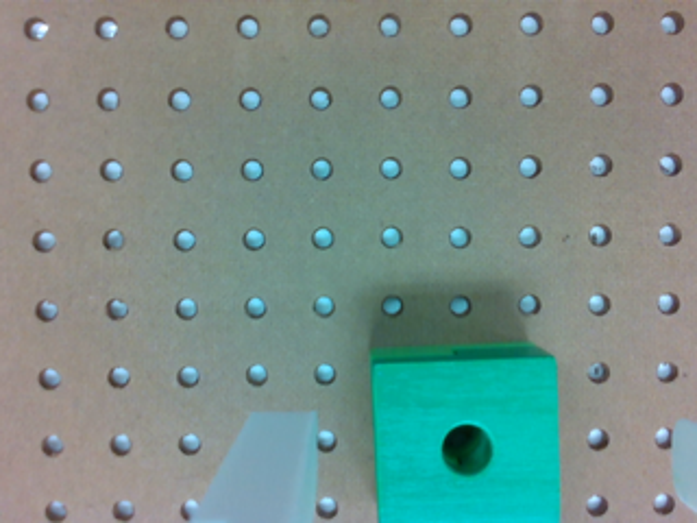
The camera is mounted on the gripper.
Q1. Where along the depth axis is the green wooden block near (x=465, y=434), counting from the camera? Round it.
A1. 0.23 meters

